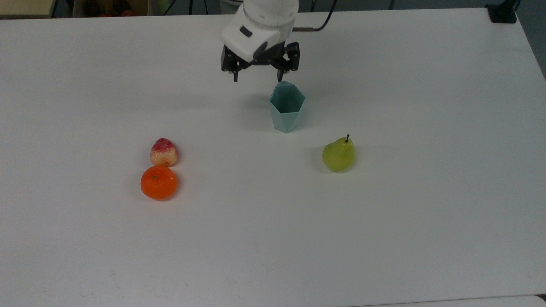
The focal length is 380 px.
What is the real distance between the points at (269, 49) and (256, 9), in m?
0.094
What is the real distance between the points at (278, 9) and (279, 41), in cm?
8.9
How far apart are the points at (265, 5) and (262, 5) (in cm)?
0.5
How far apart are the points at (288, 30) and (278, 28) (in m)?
0.029
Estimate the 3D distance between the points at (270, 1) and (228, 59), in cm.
19.3
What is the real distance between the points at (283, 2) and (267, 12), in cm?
3.2
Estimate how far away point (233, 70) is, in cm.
74.4
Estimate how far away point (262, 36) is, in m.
0.589
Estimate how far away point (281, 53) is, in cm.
71.1
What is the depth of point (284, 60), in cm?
76.3
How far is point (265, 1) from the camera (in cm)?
54.3
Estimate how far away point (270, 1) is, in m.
0.541
